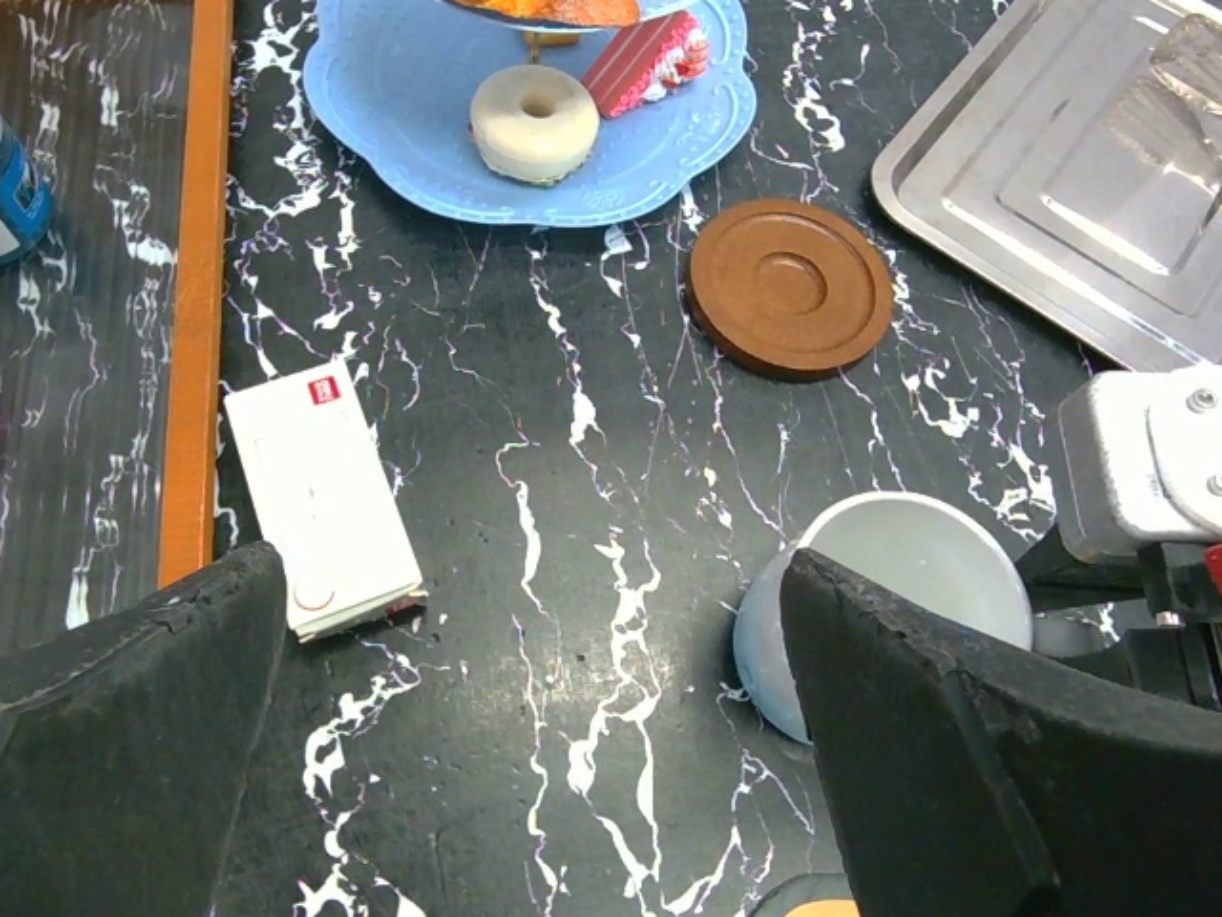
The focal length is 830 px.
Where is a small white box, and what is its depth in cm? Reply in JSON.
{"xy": [314, 476], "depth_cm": 34.7}
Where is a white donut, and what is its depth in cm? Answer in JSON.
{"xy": [533, 113], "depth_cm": 44.8}
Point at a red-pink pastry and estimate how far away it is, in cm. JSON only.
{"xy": [657, 52], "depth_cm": 46.2}
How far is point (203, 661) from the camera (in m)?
0.113
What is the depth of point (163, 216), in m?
0.436
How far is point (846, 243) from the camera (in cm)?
44.7
